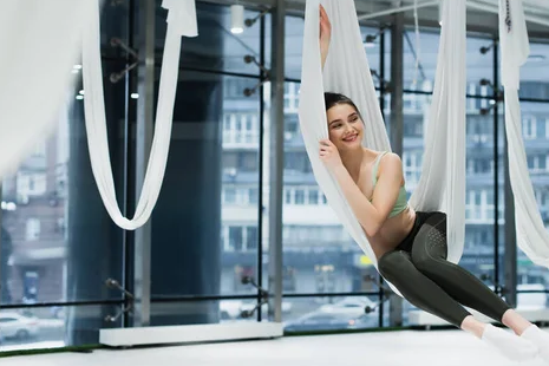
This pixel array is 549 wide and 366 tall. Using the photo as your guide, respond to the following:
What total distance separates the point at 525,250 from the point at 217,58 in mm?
4451

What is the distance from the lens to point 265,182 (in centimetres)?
1059

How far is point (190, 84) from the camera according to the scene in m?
10.2

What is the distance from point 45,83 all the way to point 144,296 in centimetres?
741

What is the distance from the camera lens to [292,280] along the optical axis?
10.8 m

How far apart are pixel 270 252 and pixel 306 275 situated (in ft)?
2.09

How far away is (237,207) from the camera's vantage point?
34.3 ft

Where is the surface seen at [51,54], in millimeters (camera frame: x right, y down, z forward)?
(-520, -299, 2282)

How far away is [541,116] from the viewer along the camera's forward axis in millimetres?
12125

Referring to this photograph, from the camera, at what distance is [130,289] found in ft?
32.1

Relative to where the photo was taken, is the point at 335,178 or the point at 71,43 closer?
the point at 71,43

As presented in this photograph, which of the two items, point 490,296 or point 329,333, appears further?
point 329,333

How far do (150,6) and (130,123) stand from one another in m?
1.19

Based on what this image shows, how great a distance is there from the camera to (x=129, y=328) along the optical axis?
361 inches

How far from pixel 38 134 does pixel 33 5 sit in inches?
11.8

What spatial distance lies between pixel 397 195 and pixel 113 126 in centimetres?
567

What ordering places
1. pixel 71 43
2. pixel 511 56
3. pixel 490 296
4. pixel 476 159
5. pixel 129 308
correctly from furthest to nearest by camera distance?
pixel 476 159, pixel 129 308, pixel 511 56, pixel 490 296, pixel 71 43

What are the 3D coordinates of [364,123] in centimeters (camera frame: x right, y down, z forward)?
(47, -31, 507)

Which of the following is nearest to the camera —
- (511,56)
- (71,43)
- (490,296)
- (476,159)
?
(71,43)

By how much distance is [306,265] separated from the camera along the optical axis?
10935mm

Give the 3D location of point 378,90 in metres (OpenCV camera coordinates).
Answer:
(1.21, -1.08, 11.33)

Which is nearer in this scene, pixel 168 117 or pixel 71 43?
pixel 71 43

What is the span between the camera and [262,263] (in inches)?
417
